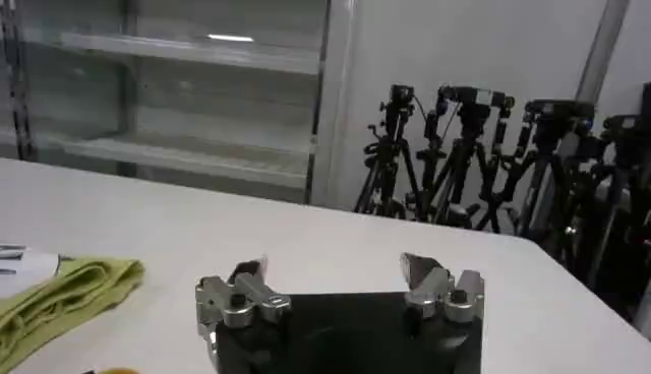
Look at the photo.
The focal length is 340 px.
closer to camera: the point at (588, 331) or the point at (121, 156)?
point at (588, 331)
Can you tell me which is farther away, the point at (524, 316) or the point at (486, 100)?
point at (486, 100)
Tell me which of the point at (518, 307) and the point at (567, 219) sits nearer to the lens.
point at (518, 307)
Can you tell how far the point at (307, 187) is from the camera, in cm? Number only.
100.0
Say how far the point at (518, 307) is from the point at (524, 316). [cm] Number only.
1.9
